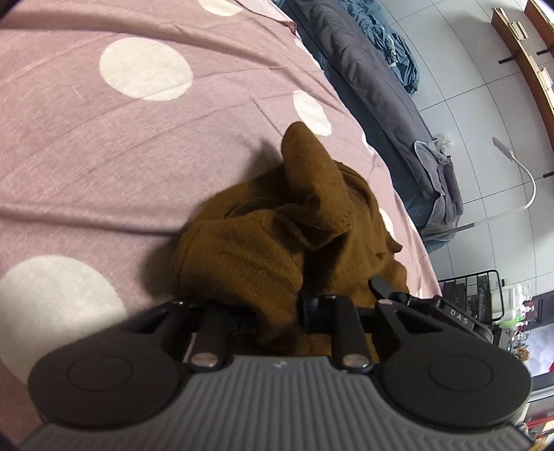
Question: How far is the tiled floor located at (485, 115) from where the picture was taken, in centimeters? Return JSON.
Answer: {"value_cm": 101.6}

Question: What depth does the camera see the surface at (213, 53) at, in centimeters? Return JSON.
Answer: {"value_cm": 18.8}

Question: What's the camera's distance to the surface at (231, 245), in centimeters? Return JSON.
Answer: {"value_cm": 10.6}

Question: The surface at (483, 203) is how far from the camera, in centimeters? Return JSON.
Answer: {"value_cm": 116.1}

